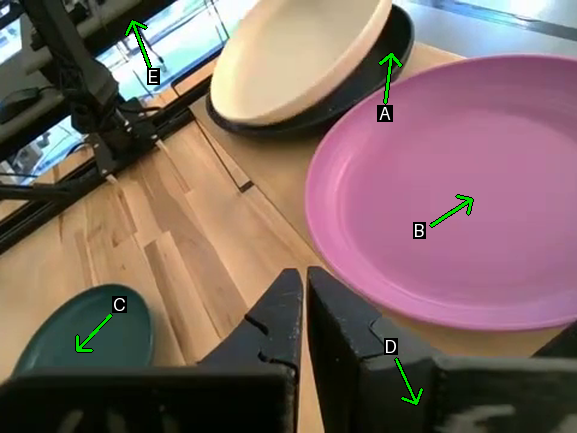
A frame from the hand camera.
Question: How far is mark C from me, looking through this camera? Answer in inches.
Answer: 17.8 inches, roughly.

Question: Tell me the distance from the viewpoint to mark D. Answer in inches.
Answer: Roughly 1.7 inches.

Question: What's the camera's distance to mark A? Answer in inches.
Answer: Approximately 13.1 inches.

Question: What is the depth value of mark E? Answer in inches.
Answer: The depth is 34.2 inches.

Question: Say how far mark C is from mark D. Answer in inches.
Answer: Looks like 20.1 inches.

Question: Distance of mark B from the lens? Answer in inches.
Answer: Maybe 9.1 inches.

